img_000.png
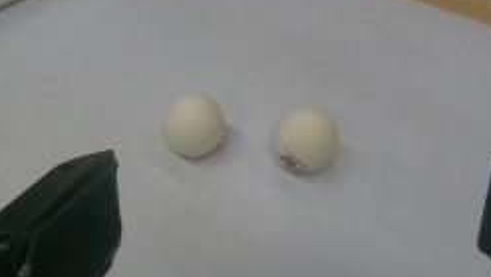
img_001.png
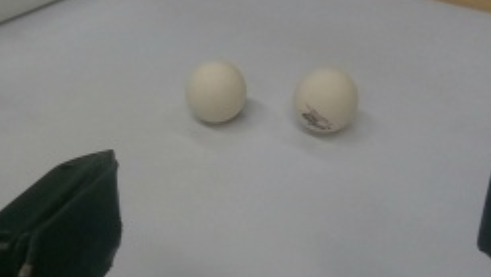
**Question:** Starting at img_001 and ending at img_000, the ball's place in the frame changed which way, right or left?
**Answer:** right

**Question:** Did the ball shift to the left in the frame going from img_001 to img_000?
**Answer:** no

